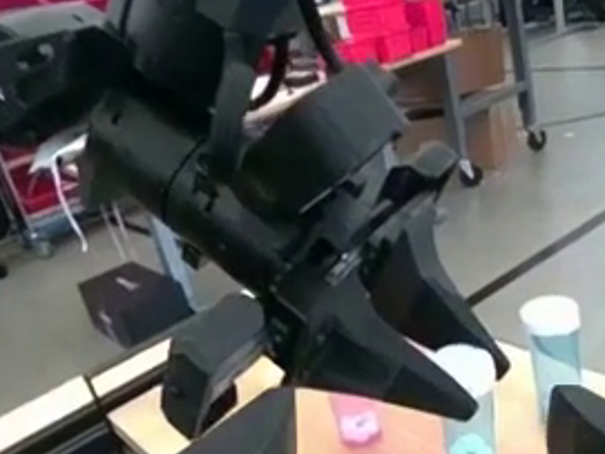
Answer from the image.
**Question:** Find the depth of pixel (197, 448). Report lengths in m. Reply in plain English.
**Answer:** The photo places pixel (197, 448) at a depth of 0.08 m.

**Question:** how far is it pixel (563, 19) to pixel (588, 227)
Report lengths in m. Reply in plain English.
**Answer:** The segment joining pixel (563, 19) and pixel (588, 227) has a length of 4.33 m.

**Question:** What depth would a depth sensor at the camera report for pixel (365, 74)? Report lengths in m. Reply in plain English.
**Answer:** The depth at pixel (365, 74) is 0.28 m.

